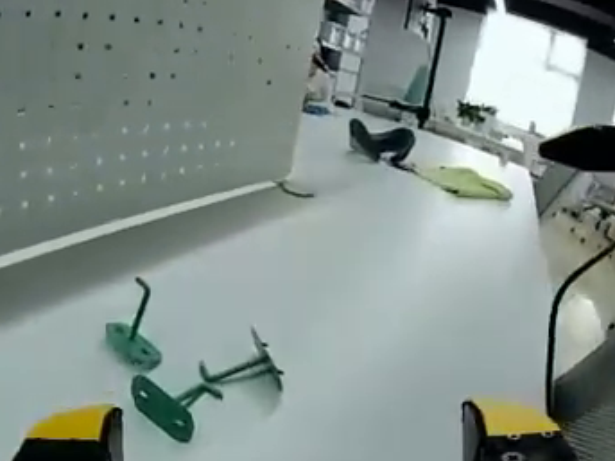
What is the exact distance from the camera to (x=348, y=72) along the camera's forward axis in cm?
458.9

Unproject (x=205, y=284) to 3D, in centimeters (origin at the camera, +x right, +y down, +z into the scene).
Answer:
(-8.4, 4.4, 30.2)

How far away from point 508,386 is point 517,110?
5799mm

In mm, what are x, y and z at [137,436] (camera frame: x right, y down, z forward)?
(-87, 107, 161)

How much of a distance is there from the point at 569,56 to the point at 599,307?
4.108m

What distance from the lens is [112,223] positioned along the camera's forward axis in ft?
1.114

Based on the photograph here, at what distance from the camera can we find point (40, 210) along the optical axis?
264 mm

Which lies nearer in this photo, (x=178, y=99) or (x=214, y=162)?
(x=178, y=99)

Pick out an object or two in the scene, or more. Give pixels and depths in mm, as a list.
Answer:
- perforated mounting plate (9, 61): 191 mm
- green hooks (178, 404): 165 mm

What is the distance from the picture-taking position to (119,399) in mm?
179

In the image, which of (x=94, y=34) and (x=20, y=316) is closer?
(x=20, y=316)

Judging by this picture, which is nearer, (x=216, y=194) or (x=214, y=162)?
(x=214, y=162)

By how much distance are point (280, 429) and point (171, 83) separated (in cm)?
31.5

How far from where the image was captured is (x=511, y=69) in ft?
15.461

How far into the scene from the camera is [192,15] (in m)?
0.316

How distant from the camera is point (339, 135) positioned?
1.103 meters

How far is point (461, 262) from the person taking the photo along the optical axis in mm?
447

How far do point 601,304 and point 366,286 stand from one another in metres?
3.123
